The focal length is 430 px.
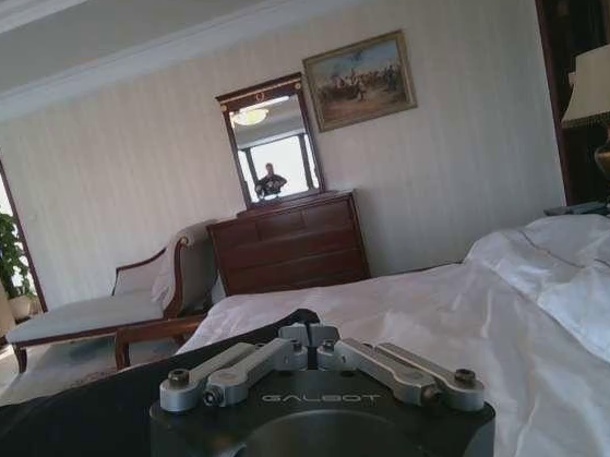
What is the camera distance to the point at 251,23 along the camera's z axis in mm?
3459

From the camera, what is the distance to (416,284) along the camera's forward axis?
151.9 centimetres

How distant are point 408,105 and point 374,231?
3.401 feet

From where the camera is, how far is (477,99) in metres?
3.313

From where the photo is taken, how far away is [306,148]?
353.0 centimetres

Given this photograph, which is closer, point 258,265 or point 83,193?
point 258,265

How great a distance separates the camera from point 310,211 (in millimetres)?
3160

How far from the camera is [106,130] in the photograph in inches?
147.95

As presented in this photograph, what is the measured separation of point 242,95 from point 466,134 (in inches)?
70.83

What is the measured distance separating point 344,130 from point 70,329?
2740 mm

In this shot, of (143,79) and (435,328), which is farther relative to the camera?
(143,79)

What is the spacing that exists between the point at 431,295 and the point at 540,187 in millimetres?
2497

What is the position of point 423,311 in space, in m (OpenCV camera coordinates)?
(0.326, 0.228, 1.186)

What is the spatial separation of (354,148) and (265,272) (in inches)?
48.28

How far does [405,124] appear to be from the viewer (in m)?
3.418

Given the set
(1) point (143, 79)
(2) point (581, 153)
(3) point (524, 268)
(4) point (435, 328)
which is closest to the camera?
(4) point (435, 328)

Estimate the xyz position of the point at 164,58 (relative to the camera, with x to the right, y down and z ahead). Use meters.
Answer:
(-1.201, -1.454, 3.596)

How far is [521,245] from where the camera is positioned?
1.437 metres

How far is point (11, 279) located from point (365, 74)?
4751mm

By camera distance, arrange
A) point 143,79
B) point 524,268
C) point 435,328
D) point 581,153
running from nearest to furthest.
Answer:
point 435,328
point 524,268
point 581,153
point 143,79

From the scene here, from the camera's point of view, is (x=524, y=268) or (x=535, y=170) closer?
(x=524, y=268)

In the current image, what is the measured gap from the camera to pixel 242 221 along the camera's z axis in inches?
127.62

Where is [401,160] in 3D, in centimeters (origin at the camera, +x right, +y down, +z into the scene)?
(76.5, -54.2, 346.6)
